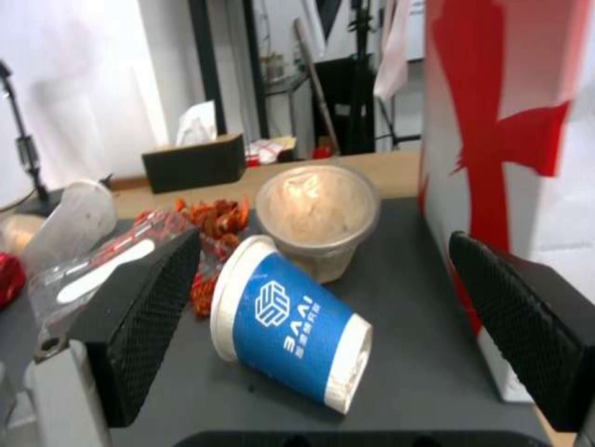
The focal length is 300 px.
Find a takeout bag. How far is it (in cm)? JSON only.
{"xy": [515, 123], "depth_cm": 17.4}
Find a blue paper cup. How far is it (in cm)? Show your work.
Pixel: (292, 323)
Edge pixels: (216, 284), (369, 355)
Span in the image = sqrt((369 - 216)**2 + (355 - 284)**2) = 169 px
Physical span ~ 13.5 cm
Distance = focal length * physical span / span in the image = 300 * 13.5 / 169 = 24.0 cm
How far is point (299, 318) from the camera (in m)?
0.23
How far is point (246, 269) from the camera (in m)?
0.26
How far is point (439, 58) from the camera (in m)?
0.28
